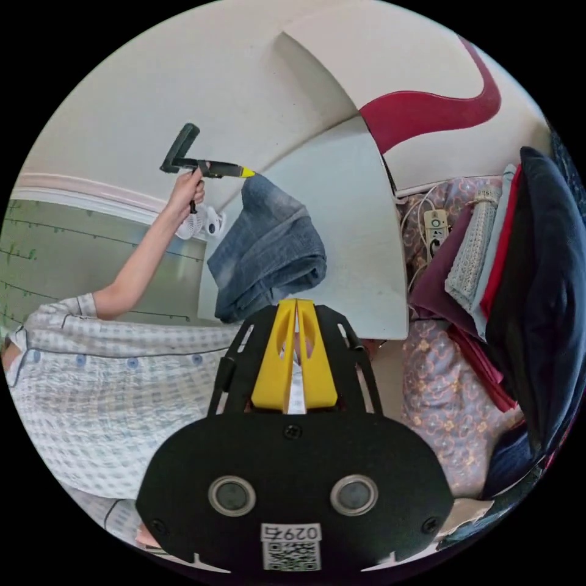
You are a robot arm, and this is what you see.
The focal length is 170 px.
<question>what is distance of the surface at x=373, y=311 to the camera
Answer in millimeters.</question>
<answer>316</answer>
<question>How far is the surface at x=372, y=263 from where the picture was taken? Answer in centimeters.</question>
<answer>33</answer>
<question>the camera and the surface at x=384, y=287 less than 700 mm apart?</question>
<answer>Yep.</answer>
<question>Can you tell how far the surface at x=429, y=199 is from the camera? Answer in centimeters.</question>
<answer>44</answer>
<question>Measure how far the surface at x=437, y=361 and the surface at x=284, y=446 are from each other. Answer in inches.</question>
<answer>24</answer>
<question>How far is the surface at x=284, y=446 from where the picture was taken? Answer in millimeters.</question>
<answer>40</answer>
